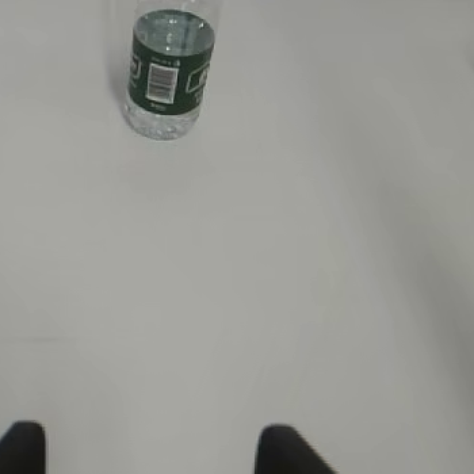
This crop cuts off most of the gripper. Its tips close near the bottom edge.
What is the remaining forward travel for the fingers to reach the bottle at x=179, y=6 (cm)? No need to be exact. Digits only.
40
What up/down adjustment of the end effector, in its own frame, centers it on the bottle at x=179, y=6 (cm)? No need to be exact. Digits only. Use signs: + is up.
8
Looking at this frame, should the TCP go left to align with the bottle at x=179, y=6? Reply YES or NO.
NO.
